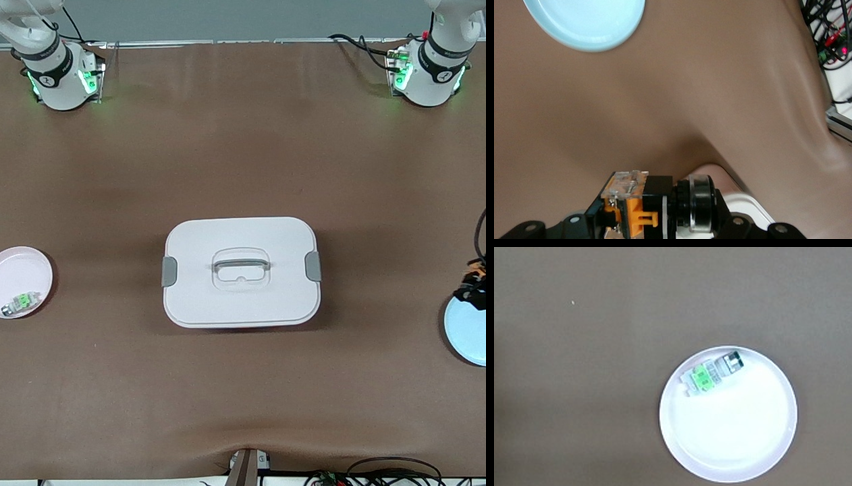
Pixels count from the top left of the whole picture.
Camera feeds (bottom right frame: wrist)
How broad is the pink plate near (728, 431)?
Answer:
about 0.186 m
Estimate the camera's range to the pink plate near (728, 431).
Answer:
about 0.648 m
